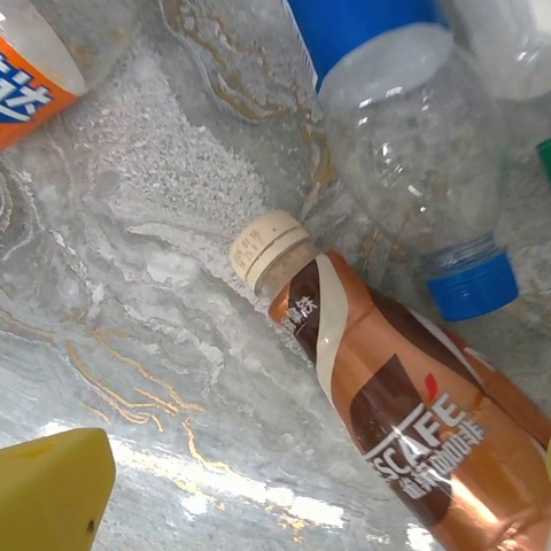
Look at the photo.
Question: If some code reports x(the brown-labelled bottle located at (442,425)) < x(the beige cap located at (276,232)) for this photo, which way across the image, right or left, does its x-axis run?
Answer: Left

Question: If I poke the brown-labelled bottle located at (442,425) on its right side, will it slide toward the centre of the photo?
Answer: Yes

